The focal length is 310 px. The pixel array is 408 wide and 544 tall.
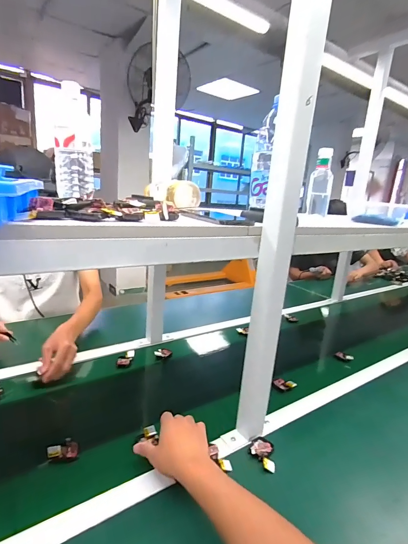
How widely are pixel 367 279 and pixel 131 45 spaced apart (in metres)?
2.35

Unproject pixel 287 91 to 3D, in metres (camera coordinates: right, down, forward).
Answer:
(0.124, -0.268, 0.460)

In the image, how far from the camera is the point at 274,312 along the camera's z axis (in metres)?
0.54

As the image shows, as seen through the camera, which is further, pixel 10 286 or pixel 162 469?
pixel 10 286

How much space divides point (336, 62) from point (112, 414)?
1.72 metres

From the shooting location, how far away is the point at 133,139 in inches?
96.21

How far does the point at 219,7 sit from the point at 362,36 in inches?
35.92

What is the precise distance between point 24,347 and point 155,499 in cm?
83.1

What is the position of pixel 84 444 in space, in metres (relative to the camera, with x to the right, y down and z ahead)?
(-0.462, 0.667, 1.195)

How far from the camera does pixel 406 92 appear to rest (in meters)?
1.73

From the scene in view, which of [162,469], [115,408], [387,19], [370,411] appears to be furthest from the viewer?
[387,19]

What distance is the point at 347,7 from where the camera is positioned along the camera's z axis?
1522 mm

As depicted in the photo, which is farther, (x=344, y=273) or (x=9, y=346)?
(x=344, y=273)

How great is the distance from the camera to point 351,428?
2.355ft

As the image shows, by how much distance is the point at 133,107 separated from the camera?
7.796 ft

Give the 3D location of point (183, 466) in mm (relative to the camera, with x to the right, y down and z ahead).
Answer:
(-30, 279, 445)

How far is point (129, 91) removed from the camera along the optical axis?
89.83 inches

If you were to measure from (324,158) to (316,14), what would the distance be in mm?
505

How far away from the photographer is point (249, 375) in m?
0.58

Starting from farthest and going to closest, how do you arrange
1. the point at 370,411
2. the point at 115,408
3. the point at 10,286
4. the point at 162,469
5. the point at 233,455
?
the point at 115,408 → the point at 10,286 → the point at 370,411 → the point at 233,455 → the point at 162,469

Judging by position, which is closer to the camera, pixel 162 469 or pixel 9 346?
pixel 162 469

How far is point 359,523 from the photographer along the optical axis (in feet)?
1.61

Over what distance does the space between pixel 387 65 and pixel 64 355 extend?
4.739ft
